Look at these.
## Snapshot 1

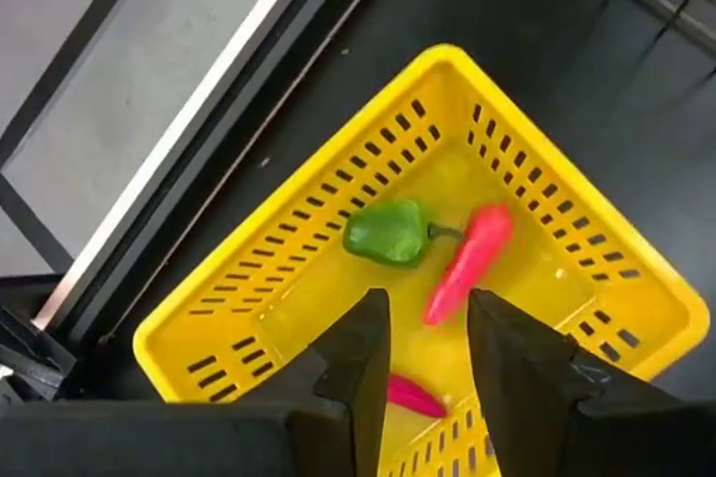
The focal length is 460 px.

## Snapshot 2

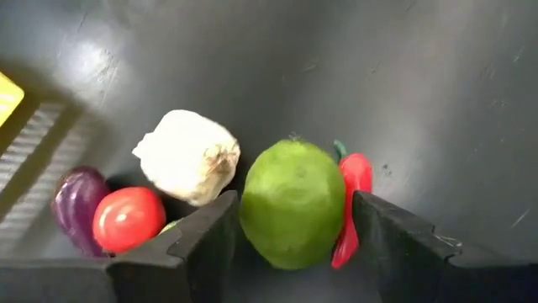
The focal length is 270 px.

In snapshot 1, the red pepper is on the right.
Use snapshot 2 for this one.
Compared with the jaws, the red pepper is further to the right in the image.
